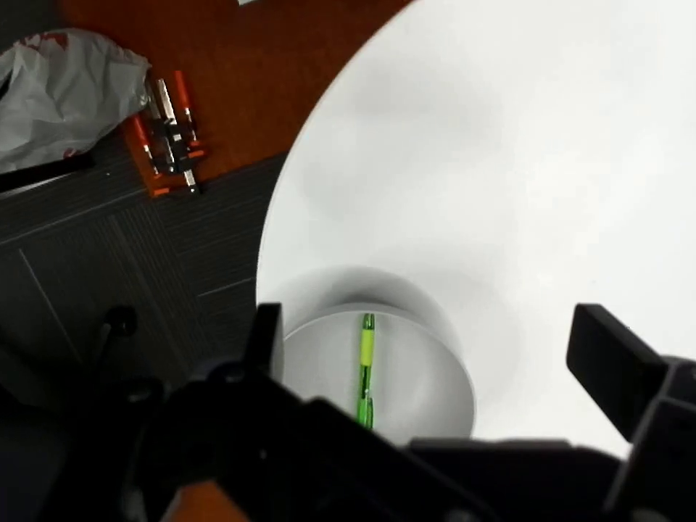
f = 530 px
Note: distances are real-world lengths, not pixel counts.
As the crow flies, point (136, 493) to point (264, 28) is 1100 mm.
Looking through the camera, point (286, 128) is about 1111 mm away.
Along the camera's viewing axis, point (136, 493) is 82 mm out.
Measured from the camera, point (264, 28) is 1053 mm away.
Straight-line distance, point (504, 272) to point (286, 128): 775 mm.
